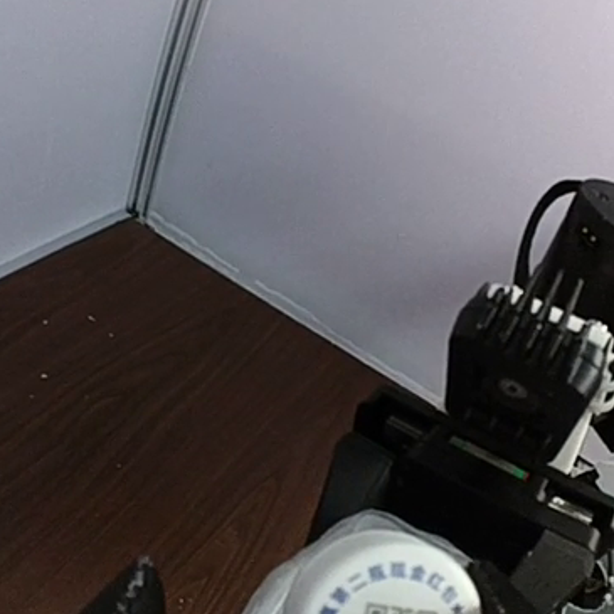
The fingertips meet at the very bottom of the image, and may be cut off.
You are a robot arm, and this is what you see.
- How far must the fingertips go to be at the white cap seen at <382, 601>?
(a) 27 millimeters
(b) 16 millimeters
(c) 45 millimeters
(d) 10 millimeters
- a
